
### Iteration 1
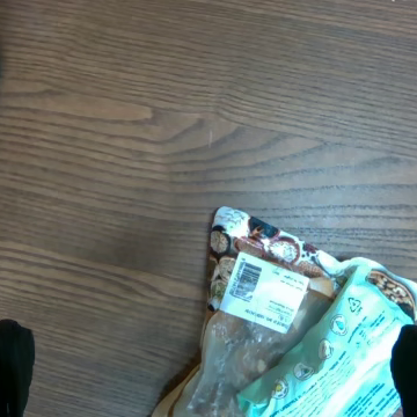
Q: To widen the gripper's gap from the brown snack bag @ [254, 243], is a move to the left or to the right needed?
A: left
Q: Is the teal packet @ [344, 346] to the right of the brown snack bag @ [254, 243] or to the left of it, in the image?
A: right

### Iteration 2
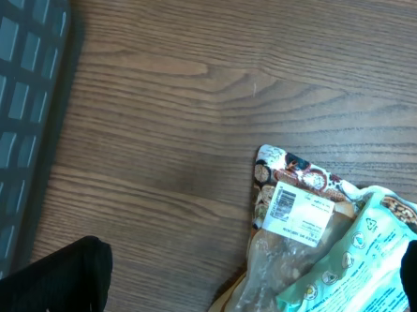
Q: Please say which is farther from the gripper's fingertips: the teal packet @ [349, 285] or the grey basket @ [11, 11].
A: grey basket
